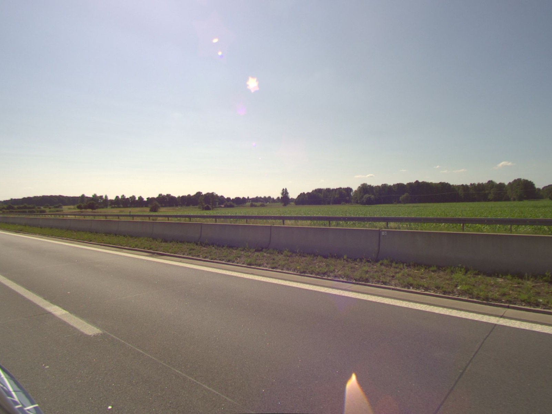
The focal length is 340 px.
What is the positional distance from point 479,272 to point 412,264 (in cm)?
127

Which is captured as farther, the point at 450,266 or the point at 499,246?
the point at 450,266

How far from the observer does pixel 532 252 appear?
6.22 meters

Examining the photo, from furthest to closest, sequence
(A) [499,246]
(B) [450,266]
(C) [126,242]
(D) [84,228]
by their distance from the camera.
(D) [84,228]
(C) [126,242]
(B) [450,266]
(A) [499,246]

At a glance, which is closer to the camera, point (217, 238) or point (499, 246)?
point (499, 246)

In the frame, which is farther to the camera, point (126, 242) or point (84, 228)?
point (84, 228)

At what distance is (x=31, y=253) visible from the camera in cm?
1232

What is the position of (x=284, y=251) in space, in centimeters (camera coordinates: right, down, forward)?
(25, 123, 979)

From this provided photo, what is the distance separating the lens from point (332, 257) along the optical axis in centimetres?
866

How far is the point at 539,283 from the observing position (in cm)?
559

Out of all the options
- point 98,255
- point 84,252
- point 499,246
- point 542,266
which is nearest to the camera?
point 542,266

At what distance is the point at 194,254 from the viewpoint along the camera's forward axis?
11267mm

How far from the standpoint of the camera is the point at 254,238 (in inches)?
430

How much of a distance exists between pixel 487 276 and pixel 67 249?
1416cm

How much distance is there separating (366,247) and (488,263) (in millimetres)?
2562

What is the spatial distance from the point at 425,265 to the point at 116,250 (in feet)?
36.5

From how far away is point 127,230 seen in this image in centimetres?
1668

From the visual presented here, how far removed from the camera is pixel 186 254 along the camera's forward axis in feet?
37.2

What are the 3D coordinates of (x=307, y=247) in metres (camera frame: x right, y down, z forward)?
(0.86, 1.08, 9.48)

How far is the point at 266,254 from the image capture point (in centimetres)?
993

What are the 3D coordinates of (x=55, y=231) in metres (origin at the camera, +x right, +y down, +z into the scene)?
(-14.31, 1.55, 22.35)

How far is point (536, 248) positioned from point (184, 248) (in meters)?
9.89

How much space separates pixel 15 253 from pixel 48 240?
6.05 meters
